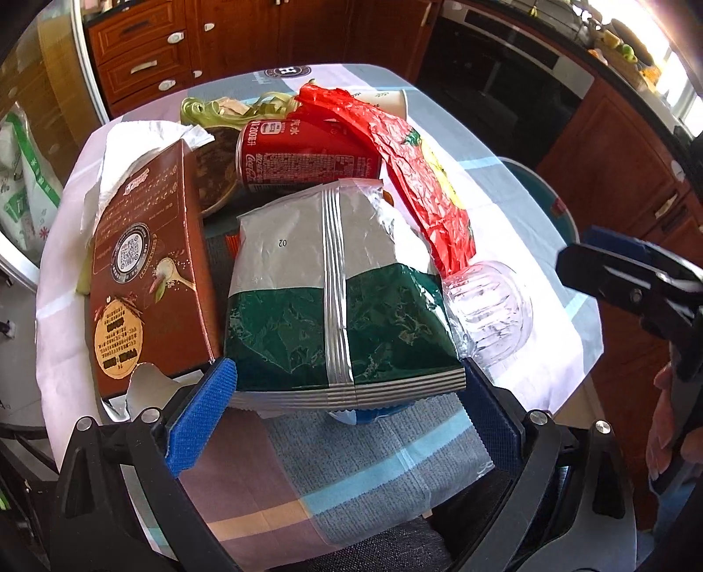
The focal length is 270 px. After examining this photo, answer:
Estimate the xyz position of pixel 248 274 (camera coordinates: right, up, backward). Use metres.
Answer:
(-0.047, 0.006, -0.127)

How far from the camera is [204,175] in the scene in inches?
8.41

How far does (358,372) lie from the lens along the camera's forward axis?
10.2 centimetres

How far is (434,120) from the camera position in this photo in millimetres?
326

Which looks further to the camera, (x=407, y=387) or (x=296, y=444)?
(x=296, y=444)

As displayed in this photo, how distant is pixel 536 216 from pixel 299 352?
12.79 inches

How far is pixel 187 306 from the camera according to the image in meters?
0.122

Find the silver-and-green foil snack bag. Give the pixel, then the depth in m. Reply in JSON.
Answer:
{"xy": [334, 286], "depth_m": 0.116}

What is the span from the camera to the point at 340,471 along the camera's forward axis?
0.136 metres

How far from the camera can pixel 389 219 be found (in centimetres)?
12.6

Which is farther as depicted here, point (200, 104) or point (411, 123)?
point (411, 123)

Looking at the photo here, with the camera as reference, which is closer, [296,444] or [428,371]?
[428,371]

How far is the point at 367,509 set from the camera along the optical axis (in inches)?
4.95

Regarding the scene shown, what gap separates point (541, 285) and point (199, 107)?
0.388 meters

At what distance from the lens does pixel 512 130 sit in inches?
24.34

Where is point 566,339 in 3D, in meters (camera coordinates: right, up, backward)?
(0.222, -0.053, -0.198)

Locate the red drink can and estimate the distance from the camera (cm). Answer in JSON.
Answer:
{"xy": [303, 154], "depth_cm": 15.3}

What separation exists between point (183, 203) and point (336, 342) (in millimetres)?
126

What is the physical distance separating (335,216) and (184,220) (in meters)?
0.091
